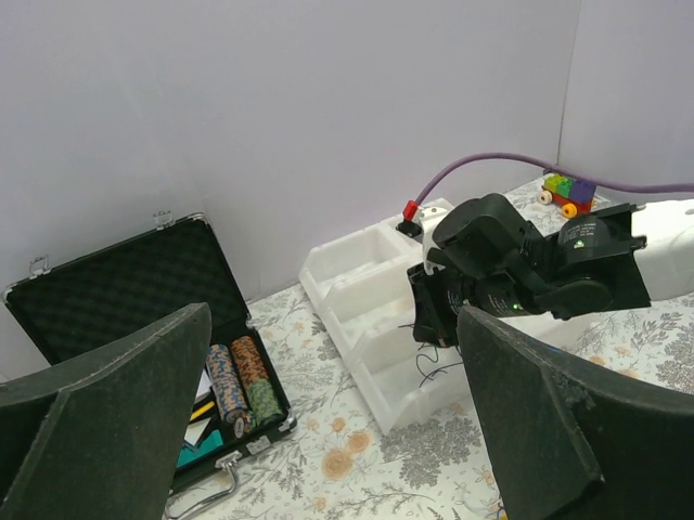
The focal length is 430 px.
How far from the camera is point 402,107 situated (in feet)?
2.495

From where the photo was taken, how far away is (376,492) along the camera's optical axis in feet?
1.703

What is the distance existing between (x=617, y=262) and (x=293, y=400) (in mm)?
475

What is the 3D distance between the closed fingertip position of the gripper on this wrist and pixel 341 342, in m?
0.524

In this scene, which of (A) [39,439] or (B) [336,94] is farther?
(B) [336,94]

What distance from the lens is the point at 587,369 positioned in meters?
0.089

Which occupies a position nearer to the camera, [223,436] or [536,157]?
[223,436]

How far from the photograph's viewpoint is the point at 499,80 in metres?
0.817

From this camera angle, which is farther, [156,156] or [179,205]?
[179,205]

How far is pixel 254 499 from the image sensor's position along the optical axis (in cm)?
53.9

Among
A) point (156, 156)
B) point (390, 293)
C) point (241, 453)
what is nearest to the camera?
point (241, 453)

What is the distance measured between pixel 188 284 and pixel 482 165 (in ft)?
2.116

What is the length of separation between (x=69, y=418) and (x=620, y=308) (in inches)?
15.00

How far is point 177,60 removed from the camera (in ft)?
1.895

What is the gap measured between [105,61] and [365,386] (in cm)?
55.2

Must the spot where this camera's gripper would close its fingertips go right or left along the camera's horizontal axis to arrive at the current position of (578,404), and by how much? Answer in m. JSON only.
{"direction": "right", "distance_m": 0.045}

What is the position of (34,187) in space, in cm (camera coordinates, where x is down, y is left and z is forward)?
(-10.5, 42.1, 58.1)

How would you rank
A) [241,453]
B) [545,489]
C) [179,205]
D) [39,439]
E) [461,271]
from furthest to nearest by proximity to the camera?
[179,205]
[241,453]
[461,271]
[545,489]
[39,439]

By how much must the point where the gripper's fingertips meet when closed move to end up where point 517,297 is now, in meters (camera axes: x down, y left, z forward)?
(0.011, -0.158, 0.222)

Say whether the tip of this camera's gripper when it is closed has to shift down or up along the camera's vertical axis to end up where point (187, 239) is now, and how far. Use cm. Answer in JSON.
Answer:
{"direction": "up", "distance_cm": 5.5}

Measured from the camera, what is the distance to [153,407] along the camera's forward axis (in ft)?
0.342

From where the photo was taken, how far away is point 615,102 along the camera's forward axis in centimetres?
81.9

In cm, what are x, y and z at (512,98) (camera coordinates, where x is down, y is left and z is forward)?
(-33.5, -35.1, 85.1)

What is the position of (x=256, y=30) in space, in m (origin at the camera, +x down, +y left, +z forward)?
(-0.331, 0.116, 0.599)

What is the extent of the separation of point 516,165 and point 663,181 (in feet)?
0.897

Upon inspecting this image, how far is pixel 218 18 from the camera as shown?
573 mm
